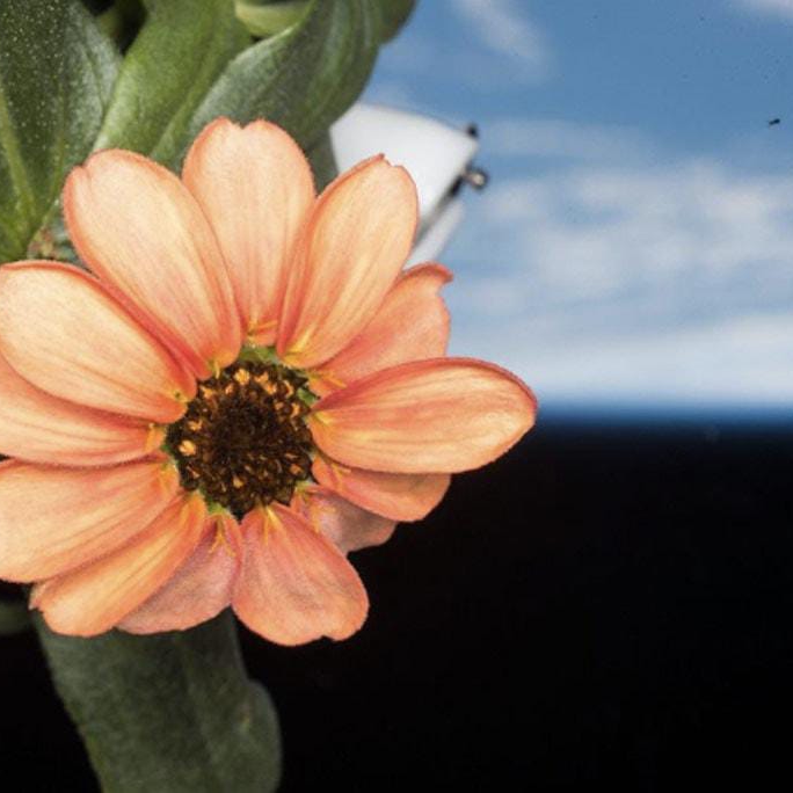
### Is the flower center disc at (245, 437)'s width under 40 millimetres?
Yep

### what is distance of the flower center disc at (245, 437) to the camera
Around 290 millimetres

